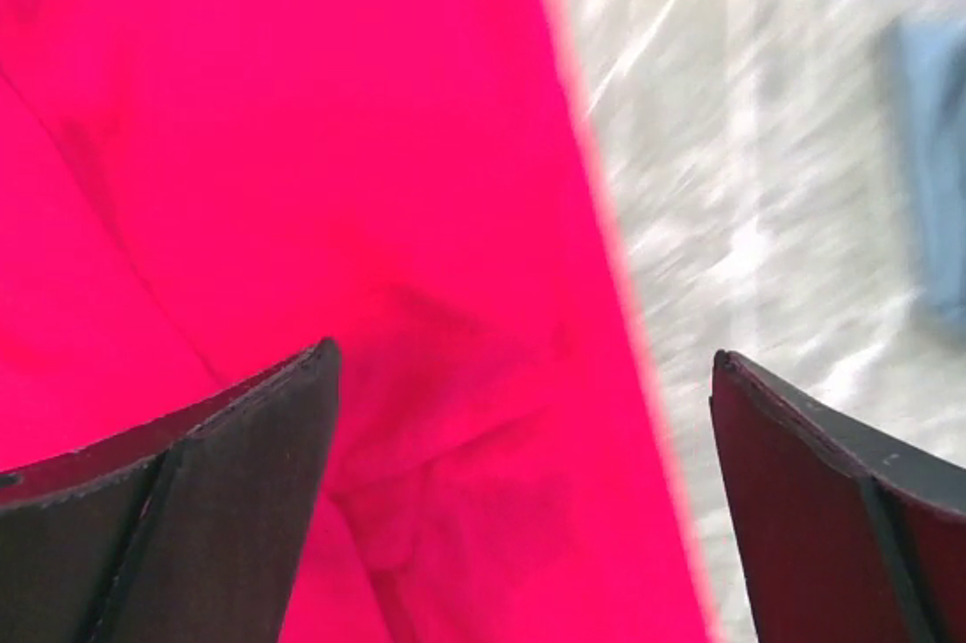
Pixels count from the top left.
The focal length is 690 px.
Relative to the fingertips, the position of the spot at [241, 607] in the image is lower.
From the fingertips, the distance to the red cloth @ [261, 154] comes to 14cm.
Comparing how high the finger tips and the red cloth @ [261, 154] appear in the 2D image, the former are lower.
